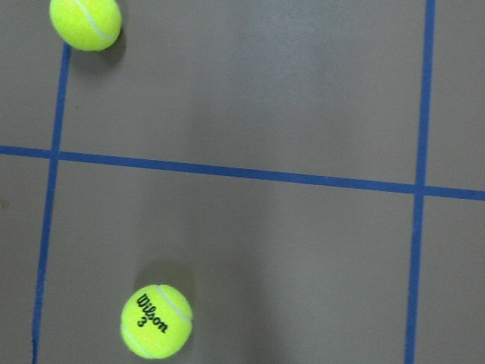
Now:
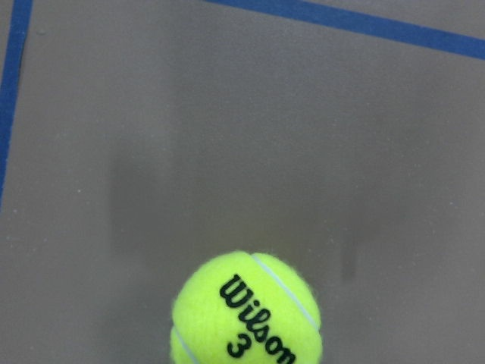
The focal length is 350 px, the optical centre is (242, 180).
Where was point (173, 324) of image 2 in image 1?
[121, 320]
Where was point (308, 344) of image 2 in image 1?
[174, 321]
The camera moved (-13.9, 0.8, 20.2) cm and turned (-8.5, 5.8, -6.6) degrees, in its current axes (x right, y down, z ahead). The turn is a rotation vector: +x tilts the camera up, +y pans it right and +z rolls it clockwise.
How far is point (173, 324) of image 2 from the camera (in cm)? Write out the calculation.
Same point in image 1: (121, 320)
Lens distortion: small
Without the rotation = (121, 320) rotated by (8.5, -5.8, 6.6) degrees = (74, 251)
Disparity in x = 74 - 173 = -99 px
Pixels from centre = 74 - 242 = -168 px
Depth = (focal length * move right - pixels from centre * move ahead) / disparity = (350 * (-13.9) - (-168) * 20.2) / (-99) = (-4865 - (-3393.6)) / (-99) = -1471.4 / (-99) = 14.9 cm
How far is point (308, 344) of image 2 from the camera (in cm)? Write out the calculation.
Same point in image 1: (174, 321)
Lens distortion: small
Without the rotation = (174, 321) rotated by (8.5, -5.8, 6.6) degrees = (128, 256)
Disparity in x = 128 - 308 = -180 px
Pixels from centre = 128 - 242 = -114 px
Depth = (focal length * move right - pixels from centre * move ahead) / disparity = (350 * (-13.9) - (-114) * 20.2) / (-180) = (-4865 - (-2302.8)) / (-180) = -2562.2 / (-180) = 14.2 cm
